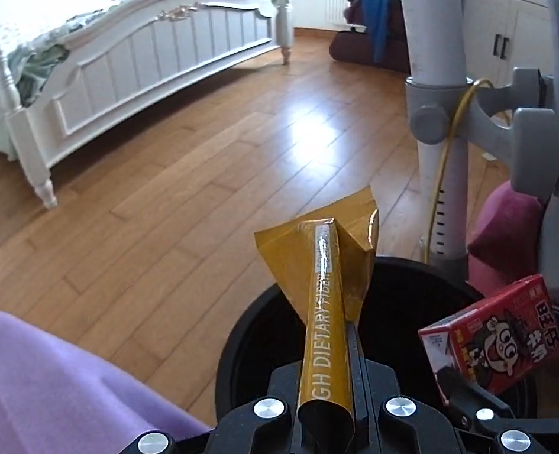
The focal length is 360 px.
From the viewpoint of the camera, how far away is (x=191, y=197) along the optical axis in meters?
1.252

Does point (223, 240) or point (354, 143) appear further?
point (354, 143)

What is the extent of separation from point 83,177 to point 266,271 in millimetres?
1049

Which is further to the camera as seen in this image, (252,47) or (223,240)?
(252,47)

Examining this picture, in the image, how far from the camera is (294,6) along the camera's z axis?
3.021 m

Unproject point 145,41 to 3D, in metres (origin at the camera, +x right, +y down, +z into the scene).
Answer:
(-0.647, -0.863, 1.472)

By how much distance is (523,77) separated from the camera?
420 mm

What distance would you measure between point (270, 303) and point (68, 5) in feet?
12.127

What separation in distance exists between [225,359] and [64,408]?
154mm

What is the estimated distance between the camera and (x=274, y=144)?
1492 mm

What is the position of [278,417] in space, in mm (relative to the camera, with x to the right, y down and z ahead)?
(-1, 42, 73)

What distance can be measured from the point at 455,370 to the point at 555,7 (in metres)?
0.446

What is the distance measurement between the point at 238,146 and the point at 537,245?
1.286 metres

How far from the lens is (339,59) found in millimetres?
2412

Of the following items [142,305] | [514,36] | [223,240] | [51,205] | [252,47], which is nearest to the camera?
[142,305]

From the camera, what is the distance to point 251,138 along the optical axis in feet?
5.121

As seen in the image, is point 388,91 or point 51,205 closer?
point 51,205

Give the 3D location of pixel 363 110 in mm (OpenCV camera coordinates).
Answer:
(405, -587, 1727)

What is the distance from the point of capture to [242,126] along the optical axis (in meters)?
1.652

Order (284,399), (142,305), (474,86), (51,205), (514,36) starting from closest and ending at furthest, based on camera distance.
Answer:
(284,399) < (474,86) < (142,305) < (51,205) < (514,36)

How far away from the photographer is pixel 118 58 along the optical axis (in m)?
1.390

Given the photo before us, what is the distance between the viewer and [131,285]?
0.960m

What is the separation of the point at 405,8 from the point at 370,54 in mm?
2093
